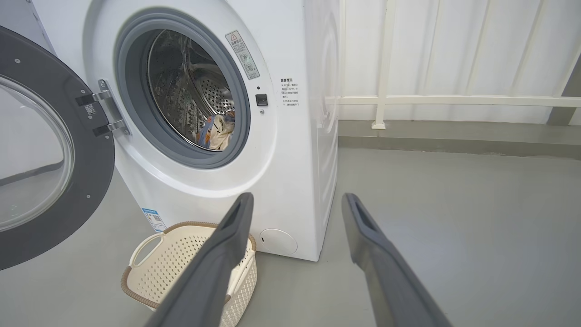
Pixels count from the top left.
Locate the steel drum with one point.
<218, 131>
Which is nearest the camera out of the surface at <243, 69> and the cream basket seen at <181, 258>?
the surface at <243, 69>
